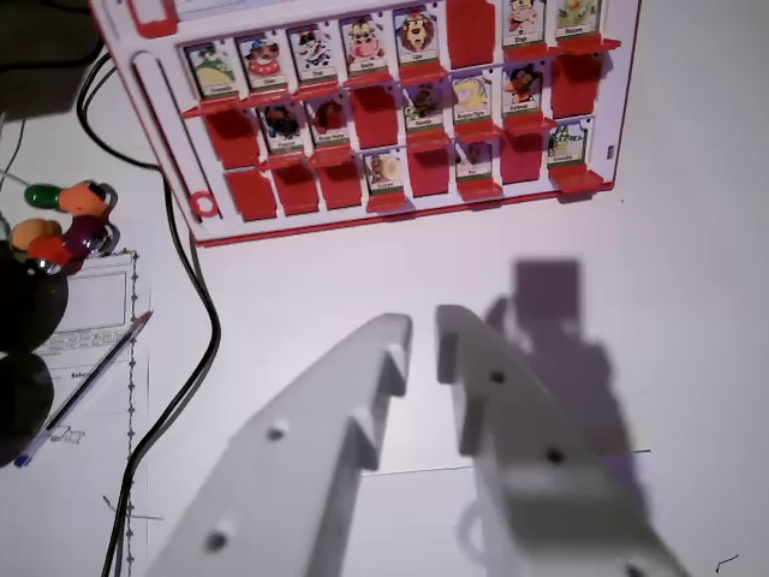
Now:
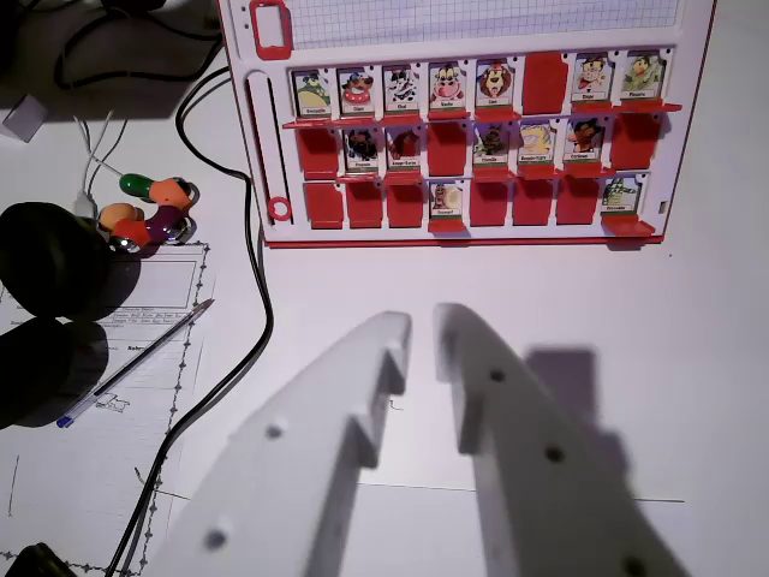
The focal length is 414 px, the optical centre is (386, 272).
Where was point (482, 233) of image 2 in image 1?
[427, 203]
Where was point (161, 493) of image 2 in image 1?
[135, 517]
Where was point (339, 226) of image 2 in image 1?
[273, 215]
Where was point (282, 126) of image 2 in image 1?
[186, 112]
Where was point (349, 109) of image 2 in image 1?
[258, 84]
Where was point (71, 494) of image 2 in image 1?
[45, 530]
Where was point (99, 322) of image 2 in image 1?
[35, 353]
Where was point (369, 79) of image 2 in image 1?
[274, 46]
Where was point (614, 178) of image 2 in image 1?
[558, 127]
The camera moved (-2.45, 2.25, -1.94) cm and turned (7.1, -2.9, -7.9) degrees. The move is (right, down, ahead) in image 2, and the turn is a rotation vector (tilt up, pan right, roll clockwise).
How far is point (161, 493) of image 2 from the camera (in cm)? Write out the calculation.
Match in image 1: (135, 517)
Lens distortion: small
With the camera's turn undone = (135, 517) rotated by (-7.1, 2.9, 7.9) degrees = (108, 544)
Shift in x = 108 - 161 = -53 px
Pixels from centre = 108 - 386 = -278 px
Depth = (focal length * move right - pixels from centre * move ahead) / shift = (414 * (-2.45) - (-278) * (-1.94)) / (-53) = (-1014.3 - 539.32) / (-53) = -1553.62 / (-53) = 29.3 cm
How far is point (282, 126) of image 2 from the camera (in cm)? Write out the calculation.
Match in image 1: (186, 112)
Lens distortion: small
With the camera's turn undone = (186, 112) rotated by (-7.1, 2.9, 7.9) degrees = (238, 149)
Shift in x = 238 - 282 = -44 px
Pixels from centre = 238 - 386 = -148 px
Depth = (focal length * move right - pixels from centre * move ahead) / shift = (414 * (-2.45) - (-148) * (-1.94)) / (-44) = (-1014.3 - 287.12) / (-44) = -1301.42 / (-44) = 29.6 cm
